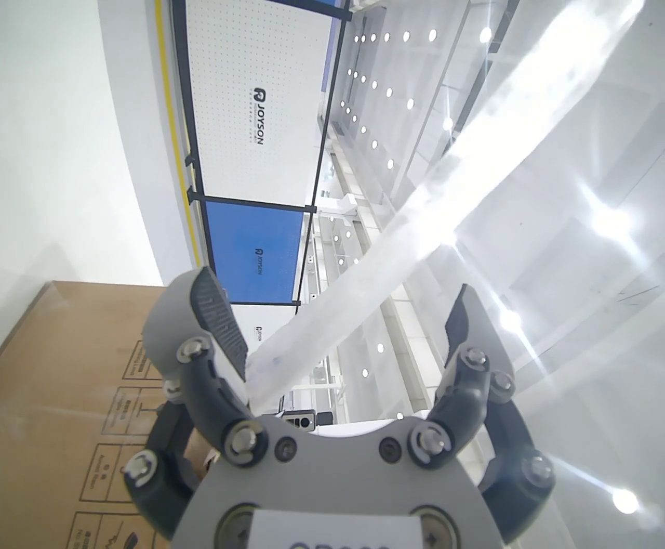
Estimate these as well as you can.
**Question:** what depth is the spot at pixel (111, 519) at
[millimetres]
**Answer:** 126 millimetres

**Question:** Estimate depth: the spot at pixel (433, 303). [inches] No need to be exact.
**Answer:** 252 inches

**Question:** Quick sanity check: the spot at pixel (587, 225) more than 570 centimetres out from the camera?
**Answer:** no

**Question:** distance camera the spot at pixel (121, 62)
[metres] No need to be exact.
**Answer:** 1.15 metres

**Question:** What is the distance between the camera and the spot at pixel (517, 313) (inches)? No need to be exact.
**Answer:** 189 inches

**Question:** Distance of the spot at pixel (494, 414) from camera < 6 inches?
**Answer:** yes

